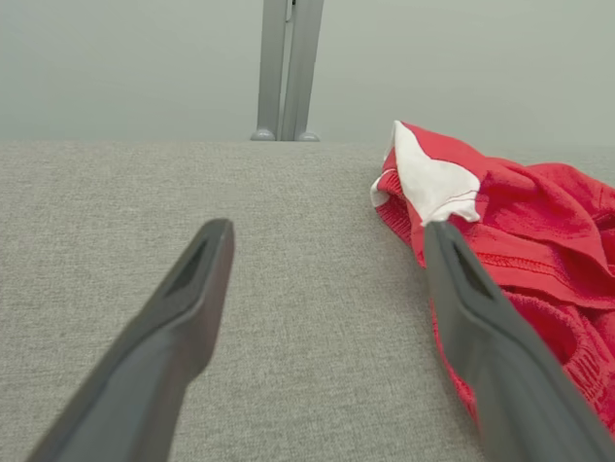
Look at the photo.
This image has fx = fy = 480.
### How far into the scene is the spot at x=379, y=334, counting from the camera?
23.7 centimeters

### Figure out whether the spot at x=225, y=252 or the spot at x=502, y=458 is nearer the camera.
The spot at x=502, y=458

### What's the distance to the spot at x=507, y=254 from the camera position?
24.0 centimeters

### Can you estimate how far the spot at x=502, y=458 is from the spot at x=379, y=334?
16.9 centimeters

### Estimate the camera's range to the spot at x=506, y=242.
24.7 centimeters

